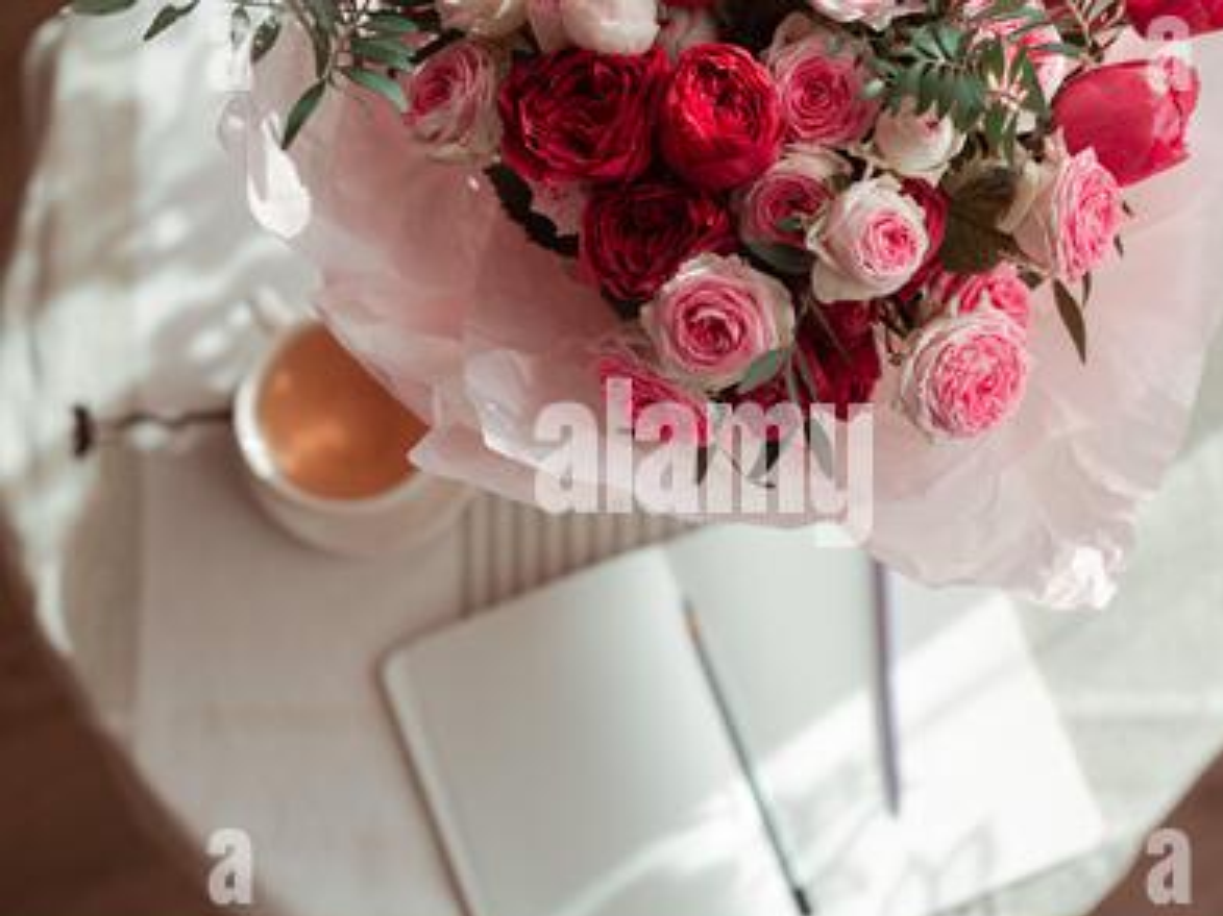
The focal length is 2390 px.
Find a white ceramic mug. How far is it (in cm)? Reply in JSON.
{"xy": [336, 514], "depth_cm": 96.2}
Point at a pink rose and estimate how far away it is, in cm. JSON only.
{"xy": [717, 320], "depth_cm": 74.3}
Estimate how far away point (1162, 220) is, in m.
0.816
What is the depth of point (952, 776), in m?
1.006
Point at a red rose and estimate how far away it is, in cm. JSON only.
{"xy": [580, 117], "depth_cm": 74.0}
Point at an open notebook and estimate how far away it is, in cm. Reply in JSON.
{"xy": [661, 773], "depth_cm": 99.4}
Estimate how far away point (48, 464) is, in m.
0.988
